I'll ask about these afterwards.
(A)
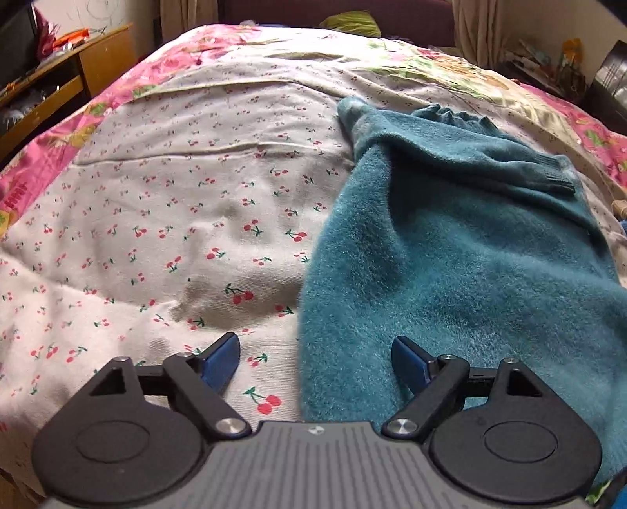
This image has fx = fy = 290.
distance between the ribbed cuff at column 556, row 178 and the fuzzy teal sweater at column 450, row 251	27 centimetres
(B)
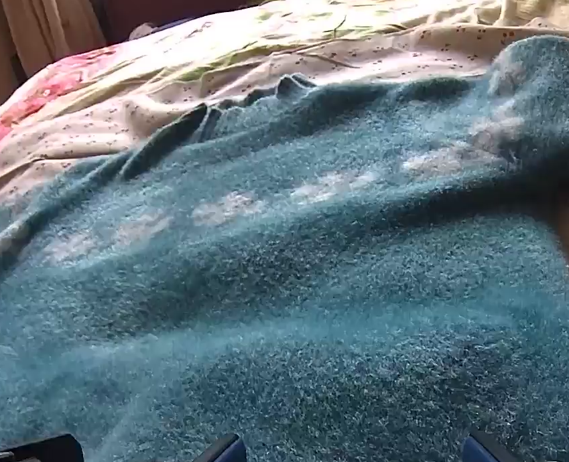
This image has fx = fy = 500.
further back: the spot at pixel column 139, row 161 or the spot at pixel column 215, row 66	the spot at pixel column 215, row 66
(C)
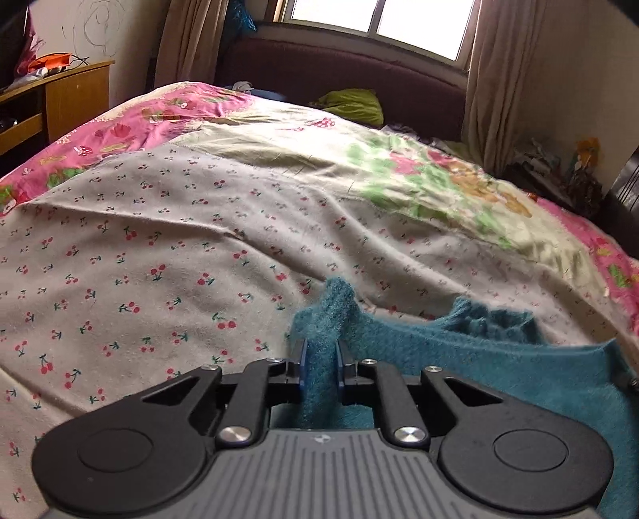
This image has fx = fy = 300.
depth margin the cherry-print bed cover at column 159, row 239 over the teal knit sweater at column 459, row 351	4 centimetres
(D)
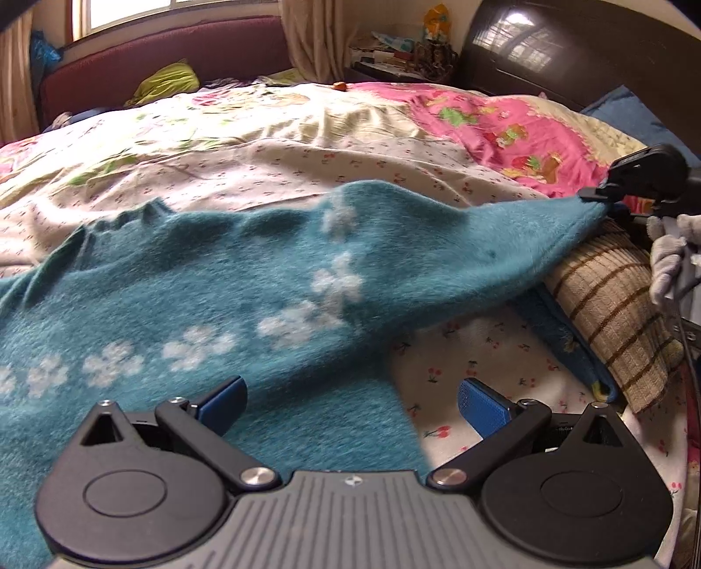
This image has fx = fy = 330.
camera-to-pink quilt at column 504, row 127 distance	58 centimetres
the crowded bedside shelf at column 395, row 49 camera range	140 centimetres
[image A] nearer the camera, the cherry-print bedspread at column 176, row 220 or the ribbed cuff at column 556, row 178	the cherry-print bedspread
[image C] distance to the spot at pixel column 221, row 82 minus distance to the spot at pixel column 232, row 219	132 centimetres
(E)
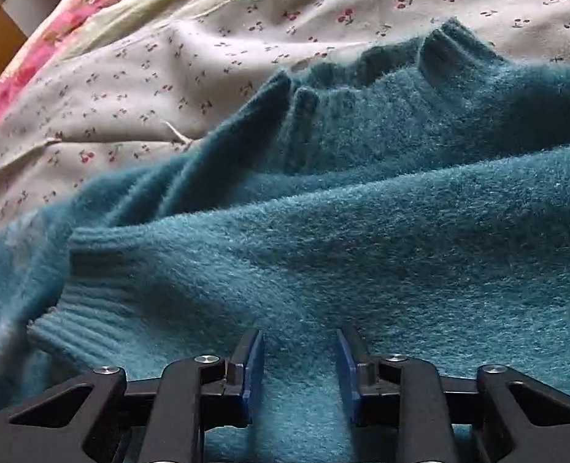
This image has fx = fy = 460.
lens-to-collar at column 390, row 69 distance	22 centimetres
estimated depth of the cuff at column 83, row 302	22 centimetres
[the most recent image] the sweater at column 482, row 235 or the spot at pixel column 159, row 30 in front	the sweater at column 482, row 235
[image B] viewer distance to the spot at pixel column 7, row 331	31 centimetres
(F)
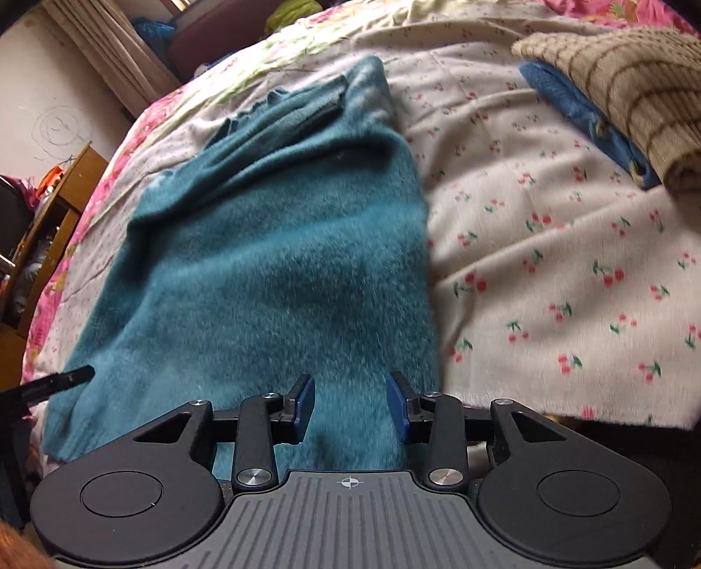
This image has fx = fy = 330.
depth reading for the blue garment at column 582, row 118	19 centimetres
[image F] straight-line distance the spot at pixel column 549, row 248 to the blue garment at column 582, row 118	16 centimetres
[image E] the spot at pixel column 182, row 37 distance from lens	39 centimetres
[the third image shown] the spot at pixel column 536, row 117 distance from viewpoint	138 centimetres
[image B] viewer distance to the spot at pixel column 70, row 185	45 centimetres
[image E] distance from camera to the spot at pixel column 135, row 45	43 centimetres
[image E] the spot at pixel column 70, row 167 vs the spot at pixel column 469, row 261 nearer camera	the spot at pixel column 469, row 261
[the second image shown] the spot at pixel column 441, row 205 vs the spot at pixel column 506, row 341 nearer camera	the spot at pixel column 506, row 341
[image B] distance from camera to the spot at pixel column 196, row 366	20 centimetres
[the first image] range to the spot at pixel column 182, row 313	18 centimetres
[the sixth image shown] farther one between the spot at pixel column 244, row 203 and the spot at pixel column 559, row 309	the spot at pixel column 244, row 203
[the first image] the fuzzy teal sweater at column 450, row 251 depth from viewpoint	23 centimetres
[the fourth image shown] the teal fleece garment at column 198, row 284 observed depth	24 centimetres
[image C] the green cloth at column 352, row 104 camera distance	147 centimetres
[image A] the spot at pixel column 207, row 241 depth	22 centimetres
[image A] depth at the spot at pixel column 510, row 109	48 centimetres
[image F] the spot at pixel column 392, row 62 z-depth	37 centimetres
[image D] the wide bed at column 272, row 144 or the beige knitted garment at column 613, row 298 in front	the beige knitted garment
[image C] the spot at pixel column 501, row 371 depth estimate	20 centimetres
